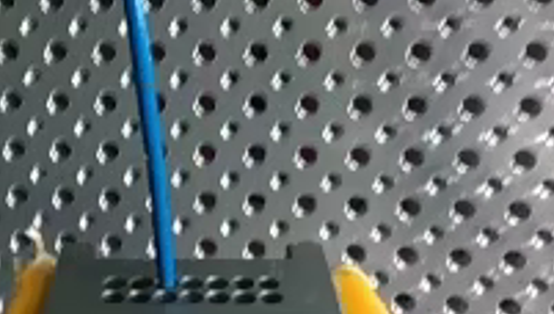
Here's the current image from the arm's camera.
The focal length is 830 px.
Q1. Give me the range from the camera to the spot at (122, 254).
A1. approximately 0.34m

Q2. what is distance of the spot at (252, 89) to the camera
A2. approximately 0.32m

Q3. What's the depth to the spot at (475, 26)?
A3. approximately 0.32m

Q4. How far is the spot at (428, 119) from where the picture was taken?
A4. approximately 0.33m

Q5. Does the spot at (89, 20) lie beyond 0.55m of the camera? (yes/no)
A5. no

Q6. what depth is the spot at (549, 285) at
A6. approximately 0.34m

Q7. how far is the spot at (252, 89) from the spot at (428, 119) in real life
A7. approximately 0.07m

Q8. In this picture, how far from the camera is the spot at (296, 6)?
A8. approximately 0.32m

